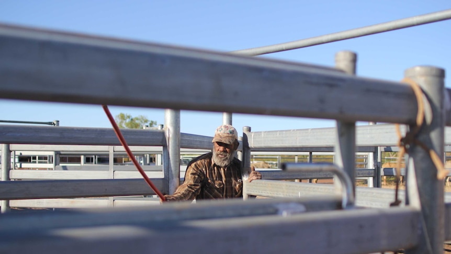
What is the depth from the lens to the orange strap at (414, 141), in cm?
126.4
